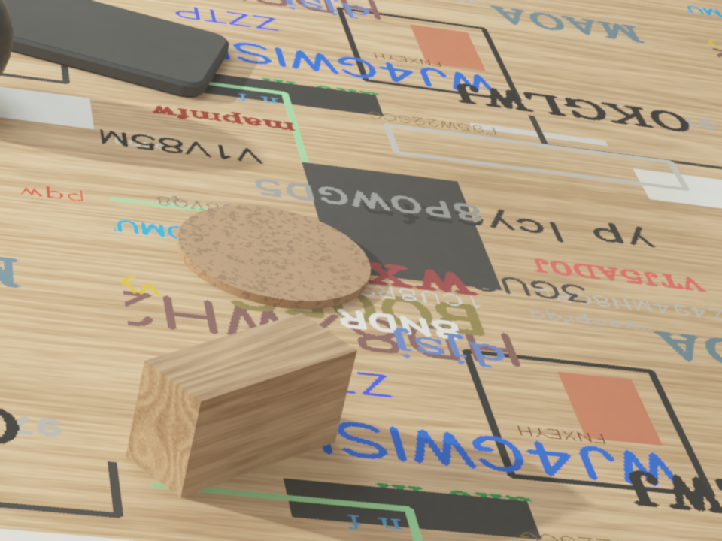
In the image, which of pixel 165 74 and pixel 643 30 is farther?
pixel 643 30

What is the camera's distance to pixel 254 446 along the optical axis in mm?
939

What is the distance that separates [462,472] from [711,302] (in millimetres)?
229

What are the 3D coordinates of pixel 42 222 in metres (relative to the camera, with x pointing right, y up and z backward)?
(-0.138, 0.021, -1.089)

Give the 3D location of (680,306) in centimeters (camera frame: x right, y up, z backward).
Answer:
(14.6, -1.6, -114.8)

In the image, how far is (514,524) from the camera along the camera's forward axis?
95.2 cm

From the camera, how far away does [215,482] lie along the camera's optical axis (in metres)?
0.93

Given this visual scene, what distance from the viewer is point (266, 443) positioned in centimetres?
94.4

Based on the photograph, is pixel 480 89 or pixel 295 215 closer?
pixel 295 215

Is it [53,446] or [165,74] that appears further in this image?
[165,74]

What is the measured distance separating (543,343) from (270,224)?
0.446ft

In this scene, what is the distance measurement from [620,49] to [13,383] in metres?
0.57

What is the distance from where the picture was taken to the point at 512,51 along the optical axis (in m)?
1.39

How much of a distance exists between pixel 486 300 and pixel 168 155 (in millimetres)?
173

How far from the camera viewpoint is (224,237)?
110.4cm

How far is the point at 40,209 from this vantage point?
1099mm

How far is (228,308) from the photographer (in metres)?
1.05
